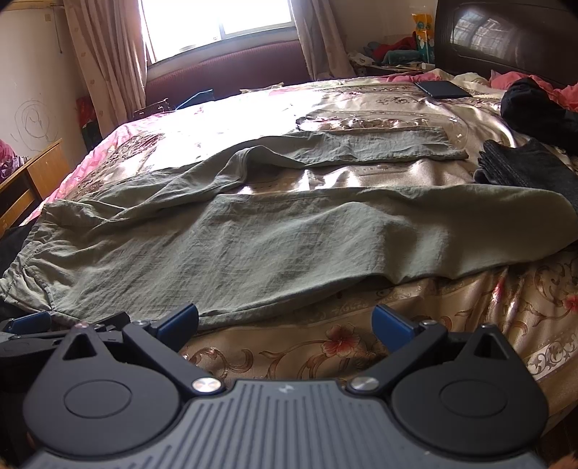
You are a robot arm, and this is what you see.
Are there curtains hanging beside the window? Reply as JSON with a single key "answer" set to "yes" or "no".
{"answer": "yes"}
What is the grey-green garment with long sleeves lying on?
It is lying on a shiny, floral-patterned cover spread over the bed.
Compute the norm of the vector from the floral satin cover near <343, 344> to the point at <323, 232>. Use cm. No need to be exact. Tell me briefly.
11 cm
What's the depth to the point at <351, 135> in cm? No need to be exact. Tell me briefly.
Depth: 48 cm.
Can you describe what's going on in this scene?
A grey-green long-sleeved garment is spread out on a bed with a shiny floral cover, with dark clothing and a dark, flat tablet-like item also on the bed. Behind it, a bright window is framed by curtains, and there is a dark padded headboard on the right. The black gripper of the robot or hand-held device reaches in from the bottom of the view.
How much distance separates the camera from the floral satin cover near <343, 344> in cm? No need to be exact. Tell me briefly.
About 19 cm from the camera.
